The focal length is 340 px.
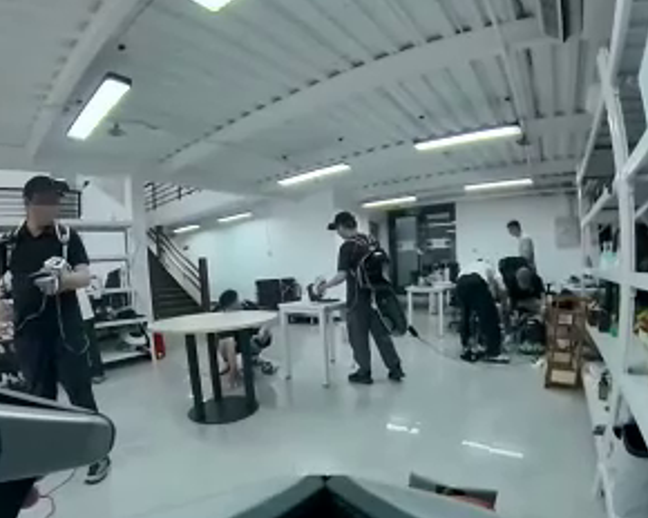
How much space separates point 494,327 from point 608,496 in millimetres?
2807

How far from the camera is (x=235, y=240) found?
17.684ft

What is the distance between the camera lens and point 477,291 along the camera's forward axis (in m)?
3.619

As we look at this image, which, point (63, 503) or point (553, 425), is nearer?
point (63, 503)

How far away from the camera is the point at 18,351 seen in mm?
1343

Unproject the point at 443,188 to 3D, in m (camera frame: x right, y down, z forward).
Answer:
(1.835, -1.117, 5.082)

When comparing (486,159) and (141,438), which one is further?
(486,159)

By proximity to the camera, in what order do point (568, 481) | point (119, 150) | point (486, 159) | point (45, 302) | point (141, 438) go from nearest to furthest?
point (568, 481), point (45, 302), point (141, 438), point (119, 150), point (486, 159)

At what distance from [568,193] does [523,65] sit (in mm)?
2942

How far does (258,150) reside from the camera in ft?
15.180

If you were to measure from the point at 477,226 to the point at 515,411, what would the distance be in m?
3.587

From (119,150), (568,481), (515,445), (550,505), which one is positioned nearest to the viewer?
(550,505)

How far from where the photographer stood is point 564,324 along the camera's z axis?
2.543 m

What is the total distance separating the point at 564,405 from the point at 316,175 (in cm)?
383.5

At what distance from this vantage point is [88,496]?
122.7 centimetres

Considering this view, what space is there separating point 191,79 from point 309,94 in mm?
1095

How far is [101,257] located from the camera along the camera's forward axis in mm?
3836

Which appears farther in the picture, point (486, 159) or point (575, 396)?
point (486, 159)

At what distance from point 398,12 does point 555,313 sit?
2667mm

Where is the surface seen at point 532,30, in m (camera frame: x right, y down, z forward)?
(1.465, -1.694, 2.014)

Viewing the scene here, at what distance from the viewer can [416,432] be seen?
1.898 meters

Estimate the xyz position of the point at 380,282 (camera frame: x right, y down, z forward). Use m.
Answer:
(0.482, 0.194, 2.826)

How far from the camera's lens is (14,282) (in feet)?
4.297
